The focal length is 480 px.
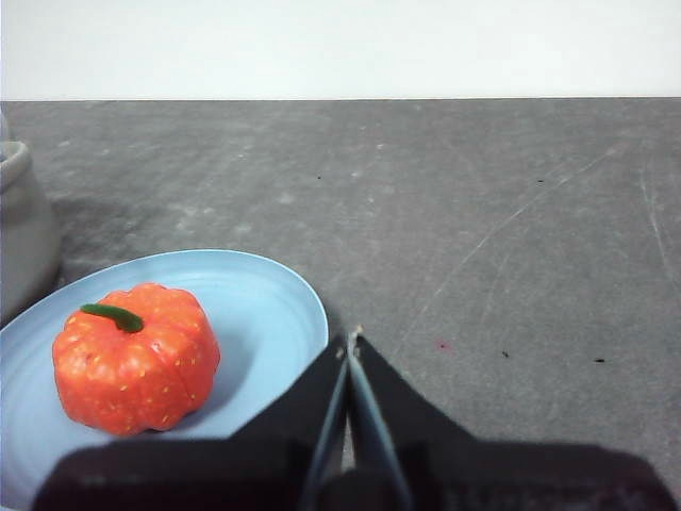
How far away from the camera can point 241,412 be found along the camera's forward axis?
25.7 centimetres

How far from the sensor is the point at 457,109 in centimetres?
66.3

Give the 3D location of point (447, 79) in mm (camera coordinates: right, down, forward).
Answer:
(142, -253, 697)

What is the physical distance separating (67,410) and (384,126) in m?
0.49

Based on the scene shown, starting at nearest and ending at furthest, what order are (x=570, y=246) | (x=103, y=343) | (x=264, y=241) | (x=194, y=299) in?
(x=103, y=343) < (x=194, y=299) < (x=570, y=246) < (x=264, y=241)

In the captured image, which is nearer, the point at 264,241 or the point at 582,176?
the point at 264,241

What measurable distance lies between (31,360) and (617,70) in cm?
73.2

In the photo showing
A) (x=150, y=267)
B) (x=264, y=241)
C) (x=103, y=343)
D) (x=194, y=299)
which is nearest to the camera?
(x=103, y=343)

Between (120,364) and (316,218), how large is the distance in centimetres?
23.7

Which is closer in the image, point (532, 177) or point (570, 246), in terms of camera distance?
point (570, 246)

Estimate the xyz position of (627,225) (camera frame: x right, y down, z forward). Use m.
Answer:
(0.225, -0.024, 0.390)

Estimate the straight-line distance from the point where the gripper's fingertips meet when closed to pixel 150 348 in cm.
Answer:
13.4

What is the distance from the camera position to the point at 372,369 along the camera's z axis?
105 millimetres

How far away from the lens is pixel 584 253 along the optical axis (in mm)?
361

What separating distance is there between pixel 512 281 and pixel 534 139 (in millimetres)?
278

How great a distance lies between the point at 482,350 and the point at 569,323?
0.202 ft

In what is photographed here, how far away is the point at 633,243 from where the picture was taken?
368 millimetres

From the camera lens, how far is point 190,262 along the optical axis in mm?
349

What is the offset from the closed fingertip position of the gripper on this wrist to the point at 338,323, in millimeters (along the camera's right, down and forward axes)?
(-7, 20, 182)

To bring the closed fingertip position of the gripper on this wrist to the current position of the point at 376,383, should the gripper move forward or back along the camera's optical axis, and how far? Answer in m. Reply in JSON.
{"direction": "back", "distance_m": 0.036}

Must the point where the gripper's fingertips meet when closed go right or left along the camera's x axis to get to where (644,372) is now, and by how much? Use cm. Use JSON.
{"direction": "right", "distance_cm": 16.3}

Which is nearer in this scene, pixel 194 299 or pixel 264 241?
pixel 194 299

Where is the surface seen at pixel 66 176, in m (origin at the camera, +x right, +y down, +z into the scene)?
(-0.314, -0.087, 0.537)

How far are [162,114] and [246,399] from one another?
57.8cm

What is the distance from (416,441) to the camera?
7.7 centimetres

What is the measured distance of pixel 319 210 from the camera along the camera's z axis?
0.44 meters

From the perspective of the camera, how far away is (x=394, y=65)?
2.291ft
